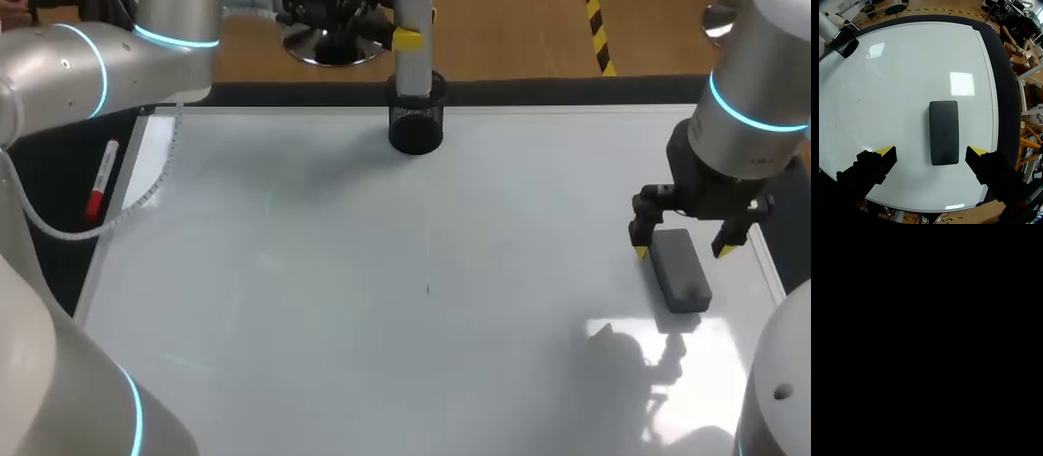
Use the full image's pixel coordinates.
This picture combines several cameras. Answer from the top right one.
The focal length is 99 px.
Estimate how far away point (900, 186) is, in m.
0.183
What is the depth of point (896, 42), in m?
0.214
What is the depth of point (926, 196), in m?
0.179
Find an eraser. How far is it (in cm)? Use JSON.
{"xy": [943, 132], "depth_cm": 15.3}
